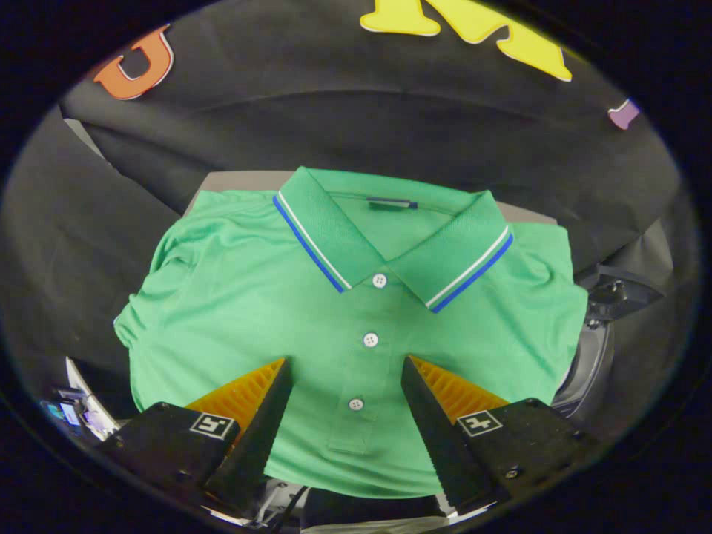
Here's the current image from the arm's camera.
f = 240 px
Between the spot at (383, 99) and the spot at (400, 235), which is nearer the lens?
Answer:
Between the spot at (400, 235) and the spot at (383, 99), the one more in the foreground is the spot at (400, 235).
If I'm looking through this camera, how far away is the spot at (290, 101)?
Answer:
The distance between the lens and the spot at (290, 101) is 37.9 cm.
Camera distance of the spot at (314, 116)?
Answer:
From the viewpoint of this photo, the spot at (314, 116) is 42.8 cm away.
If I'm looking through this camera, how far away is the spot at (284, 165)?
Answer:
Along the camera's viewing axis, the spot at (284, 165) is 59.7 cm out.
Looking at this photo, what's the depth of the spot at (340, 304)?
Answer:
The z-distance from the camera to the spot at (340, 304) is 15.9 cm.
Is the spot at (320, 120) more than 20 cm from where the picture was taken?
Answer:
Yes.
